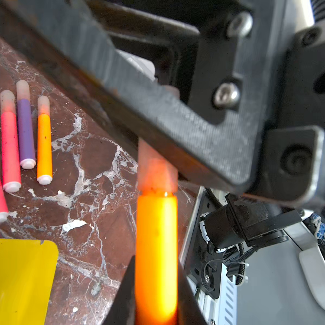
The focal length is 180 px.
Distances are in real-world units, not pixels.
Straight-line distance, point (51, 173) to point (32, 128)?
~66mm

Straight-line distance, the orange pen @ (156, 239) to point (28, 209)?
~196mm

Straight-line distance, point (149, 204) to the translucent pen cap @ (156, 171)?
~11mm

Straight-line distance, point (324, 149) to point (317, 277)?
~673mm

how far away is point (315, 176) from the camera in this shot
~48mm

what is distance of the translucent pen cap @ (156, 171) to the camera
~64mm

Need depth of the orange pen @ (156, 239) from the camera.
~61mm

